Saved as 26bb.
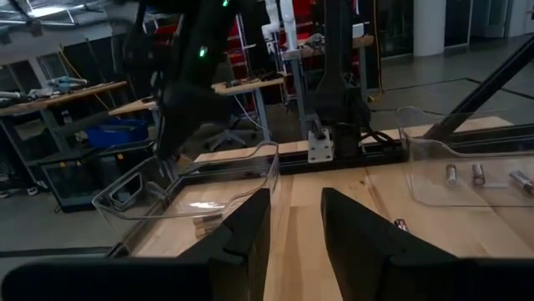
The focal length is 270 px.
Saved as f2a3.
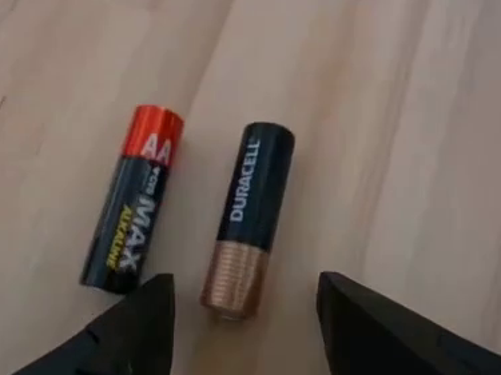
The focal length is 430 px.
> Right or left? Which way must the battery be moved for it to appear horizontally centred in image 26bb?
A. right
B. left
B.
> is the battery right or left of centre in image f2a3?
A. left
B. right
A.
